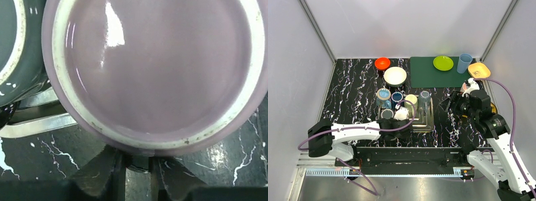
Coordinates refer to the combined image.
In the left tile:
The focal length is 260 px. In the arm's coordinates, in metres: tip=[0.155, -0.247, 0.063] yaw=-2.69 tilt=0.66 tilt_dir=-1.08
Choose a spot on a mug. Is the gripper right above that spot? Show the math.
Mug: at (160, 44)
Going straight down, the gripper lands at: (140, 141)
Error right in the picture: about 0.008 m
Error up in the picture: about 0.052 m
Picture right, in the arm's axes = (cos(yaw), sin(yaw)) = (cos(-2.69), sin(-2.69)) = (-0.900, -0.436)
Picture up, in the arm's axes = (-sin(yaw), cos(yaw)) = (0.436, -0.900)
Move = error right * picture right + error up * picture up = 0.008 * (-0.900, -0.436) + 0.052 * (0.436, -0.900) = (0.015, -0.050) m
Target = tip + move = (0.155, -0.247) + (0.015, -0.050) = (0.170, -0.297) m
Distance to move = sqrt(0.015^2 + (-0.050)^2) = 0.052 m
Lined up (within 0.02 m)? 0.052 >= 0.02, so no
